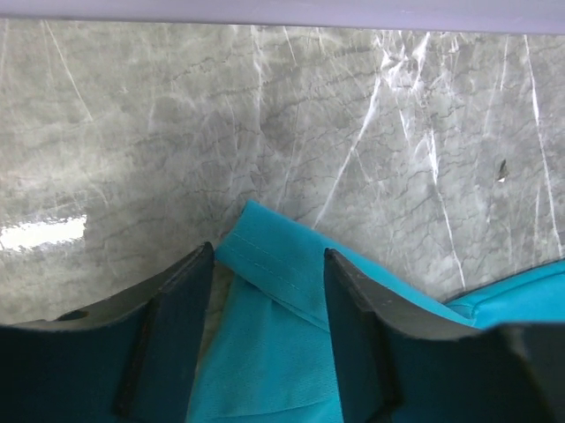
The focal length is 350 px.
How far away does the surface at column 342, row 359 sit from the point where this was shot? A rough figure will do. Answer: 10 cm.
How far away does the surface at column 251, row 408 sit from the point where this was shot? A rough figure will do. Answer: 16 cm.
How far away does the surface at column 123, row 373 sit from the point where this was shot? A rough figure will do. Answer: 7 cm.
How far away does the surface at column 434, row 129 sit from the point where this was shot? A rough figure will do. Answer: 21 cm.
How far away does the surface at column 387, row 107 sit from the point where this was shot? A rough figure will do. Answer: 19 cm.
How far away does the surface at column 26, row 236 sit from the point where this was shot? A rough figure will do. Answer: 13 cm.
